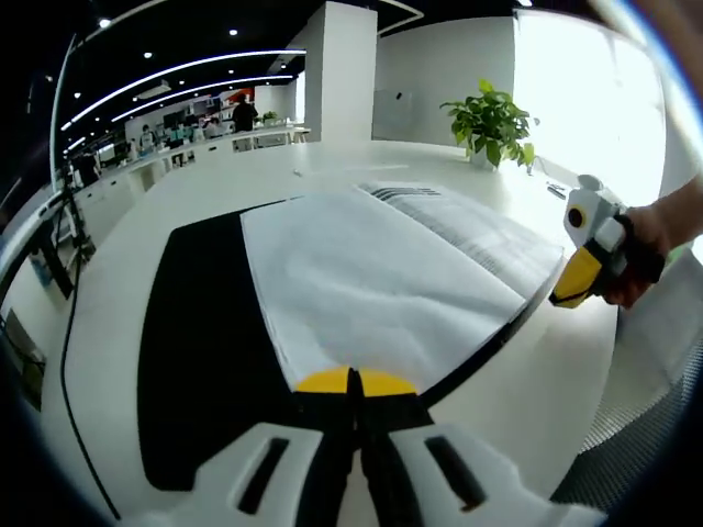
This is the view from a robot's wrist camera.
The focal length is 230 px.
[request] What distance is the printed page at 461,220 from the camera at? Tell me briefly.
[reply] The printed page at 461,220 sits 277 mm from the camera.
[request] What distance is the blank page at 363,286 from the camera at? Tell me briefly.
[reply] The blank page at 363,286 sits 179 mm from the camera.
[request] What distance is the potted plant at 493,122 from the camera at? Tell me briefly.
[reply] The potted plant at 493,122 sits 596 mm from the camera.
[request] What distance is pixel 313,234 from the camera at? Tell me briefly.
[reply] Pixel 313,234 sits 243 mm from the camera.
